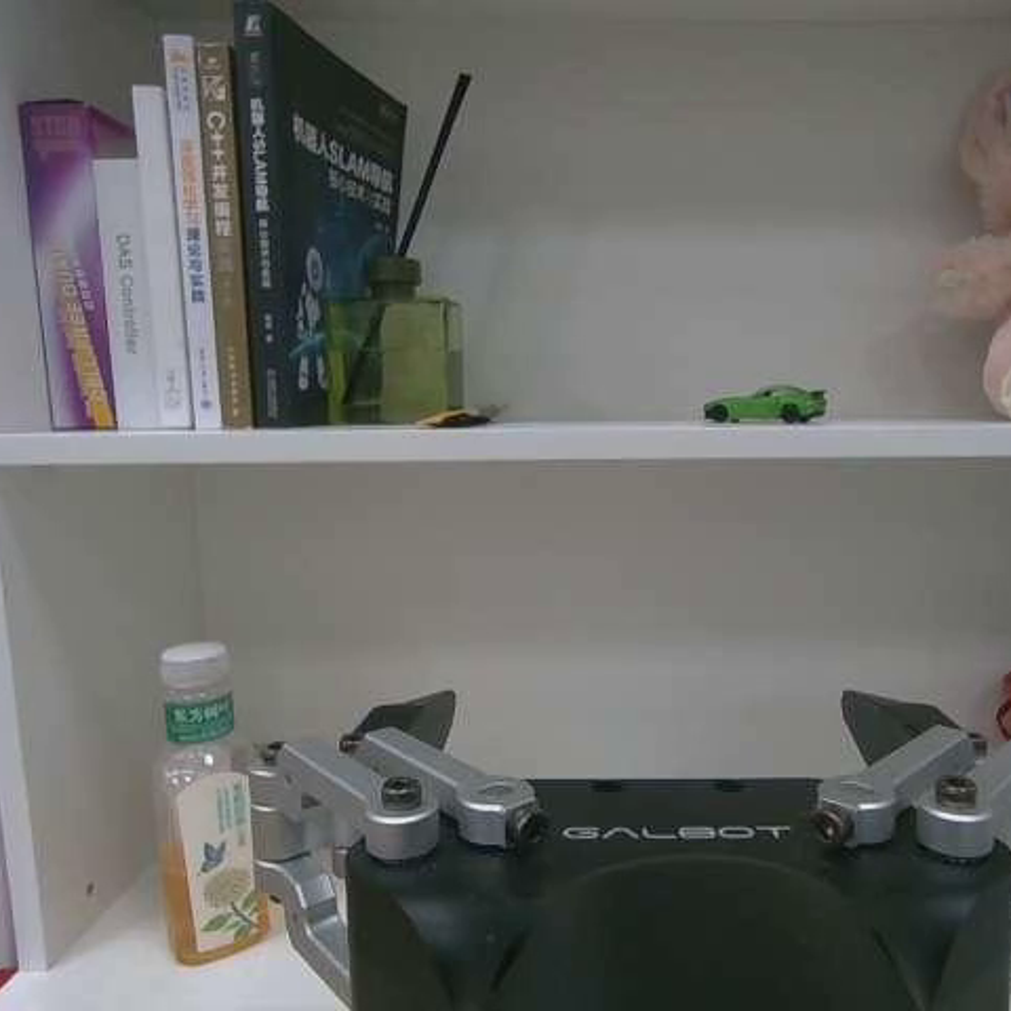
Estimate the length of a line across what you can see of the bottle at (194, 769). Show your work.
True size ~ 20.5 cm
Edges: (175, 647), (223, 955)
Size in the image = sqrt((223 - 175)**2 + (955 - 647)**2) = 312 px
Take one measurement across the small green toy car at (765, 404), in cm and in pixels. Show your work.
True size ~ 8.1 cm
Edges: (704, 404), (826, 404)
Size in the image = 826 - 704 = 122 px
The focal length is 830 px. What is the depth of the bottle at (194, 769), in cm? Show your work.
Distance = focal length * true size / size in the image = 830 * 20.5 / 312 = 54.5 cm
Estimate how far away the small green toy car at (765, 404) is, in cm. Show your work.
Distance = focal length * true size / size in the image = 830 * 8.1 / 122 = 55.1 cm
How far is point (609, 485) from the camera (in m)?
0.726
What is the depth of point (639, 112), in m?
0.680
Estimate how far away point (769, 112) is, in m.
0.682
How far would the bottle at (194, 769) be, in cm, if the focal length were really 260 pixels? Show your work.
Distance = focal length * true size / size in the image = 260 * 20.5 / 312 = 17.1 cm
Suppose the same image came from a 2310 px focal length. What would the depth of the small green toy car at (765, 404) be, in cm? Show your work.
Distance = focal length * true size / size in the image = 2310 * 8.1 / 122 = 153.4 cm
